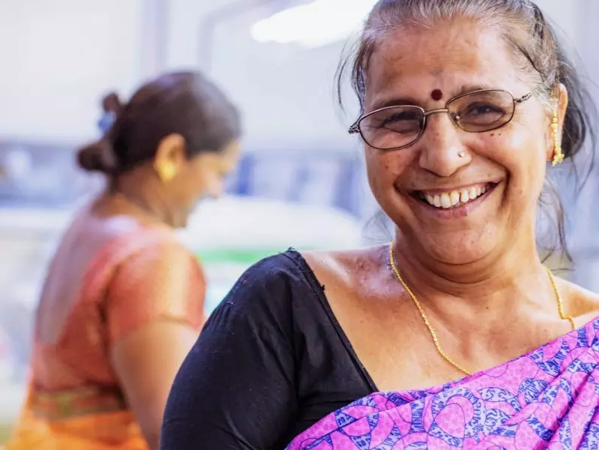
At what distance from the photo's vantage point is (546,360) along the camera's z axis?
109cm

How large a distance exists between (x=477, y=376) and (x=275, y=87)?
10.7 ft

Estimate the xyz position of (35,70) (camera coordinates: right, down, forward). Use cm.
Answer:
(-132, -77, 423)

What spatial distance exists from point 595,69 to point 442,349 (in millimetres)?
3423

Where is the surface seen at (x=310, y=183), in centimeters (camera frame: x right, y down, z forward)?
(5, -20, 396)

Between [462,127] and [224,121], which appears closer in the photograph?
[462,127]

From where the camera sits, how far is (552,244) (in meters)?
1.45

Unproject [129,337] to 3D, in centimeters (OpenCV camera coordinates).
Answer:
(-30, 20, 151)

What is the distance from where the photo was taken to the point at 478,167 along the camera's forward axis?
1072 mm

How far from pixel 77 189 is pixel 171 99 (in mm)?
2644

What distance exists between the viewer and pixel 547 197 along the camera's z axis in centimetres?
134

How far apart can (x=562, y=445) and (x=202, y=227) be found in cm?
261

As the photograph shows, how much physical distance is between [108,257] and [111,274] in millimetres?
38

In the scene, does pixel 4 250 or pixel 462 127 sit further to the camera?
pixel 4 250

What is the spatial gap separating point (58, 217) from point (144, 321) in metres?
2.89

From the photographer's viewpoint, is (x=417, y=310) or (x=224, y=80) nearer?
(x=417, y=310)

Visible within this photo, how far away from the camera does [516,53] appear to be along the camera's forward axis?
110cm

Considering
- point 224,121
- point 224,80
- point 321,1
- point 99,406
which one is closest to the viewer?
point 99,406

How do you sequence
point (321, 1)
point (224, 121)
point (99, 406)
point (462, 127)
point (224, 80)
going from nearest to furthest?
point (462, 127) < point (99, 406) < point (224, 121) < point (321, 1) < point (224, 80)

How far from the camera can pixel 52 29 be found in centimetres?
423

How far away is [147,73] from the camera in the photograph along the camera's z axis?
4.18 metres

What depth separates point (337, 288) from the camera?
3.66 ft

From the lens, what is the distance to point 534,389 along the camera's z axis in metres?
1.06
